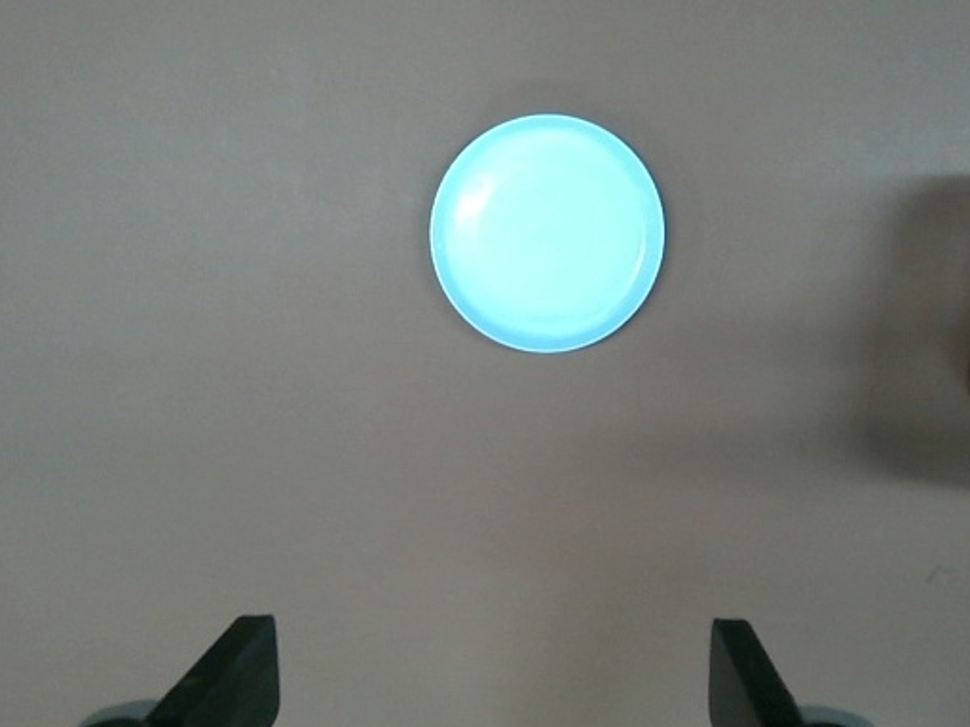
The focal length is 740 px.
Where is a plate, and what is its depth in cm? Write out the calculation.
Position in the image: (547, 213)
Endpoints: (547, 114), (547, 352)
Apparent size = 352 - 114 = 238 px
Real size ~ 18.5 cm
Depth = focal length * real size / apparent size = 740 * 18.5 / 238 = 57.5 cm
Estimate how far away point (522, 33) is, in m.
0.570
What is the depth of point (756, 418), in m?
0.621
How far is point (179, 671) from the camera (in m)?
0.681
